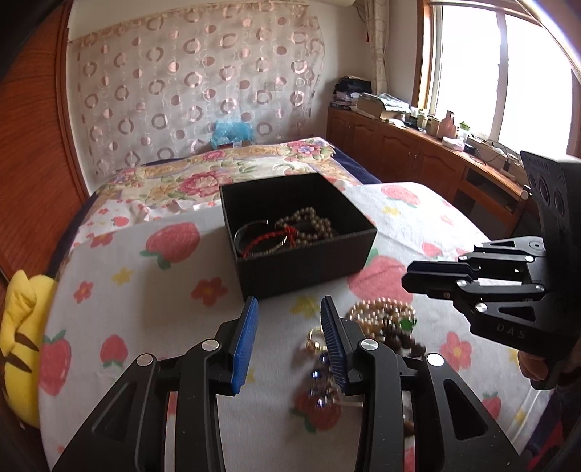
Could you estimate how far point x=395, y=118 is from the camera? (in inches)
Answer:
Its depth is about 55.9 inches.
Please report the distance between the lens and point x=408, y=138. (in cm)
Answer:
The camera is 124.4 centimeters from point x=408, y=138.
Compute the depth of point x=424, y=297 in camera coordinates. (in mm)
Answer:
The camera is 204 millimeters from point x=424, y=297.
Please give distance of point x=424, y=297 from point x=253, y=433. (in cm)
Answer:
Best guess: 20.6 centimeters.
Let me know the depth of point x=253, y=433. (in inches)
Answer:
Its depth is about 4.4 inches.
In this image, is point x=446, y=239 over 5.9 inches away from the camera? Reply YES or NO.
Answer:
YES
